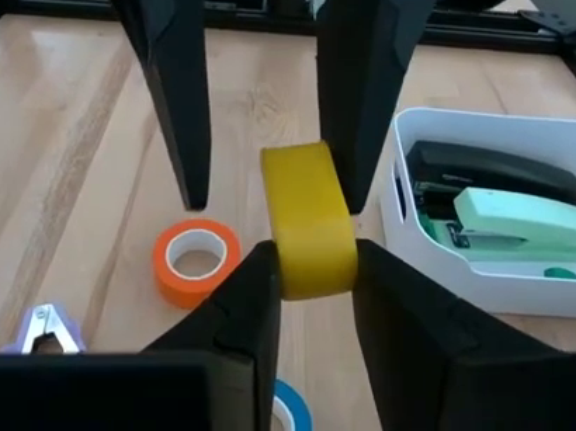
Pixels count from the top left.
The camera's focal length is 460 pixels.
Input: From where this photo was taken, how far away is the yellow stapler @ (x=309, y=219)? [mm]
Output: 100
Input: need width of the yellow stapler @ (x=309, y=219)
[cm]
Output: 1.7
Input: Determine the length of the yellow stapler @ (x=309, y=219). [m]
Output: 0.036
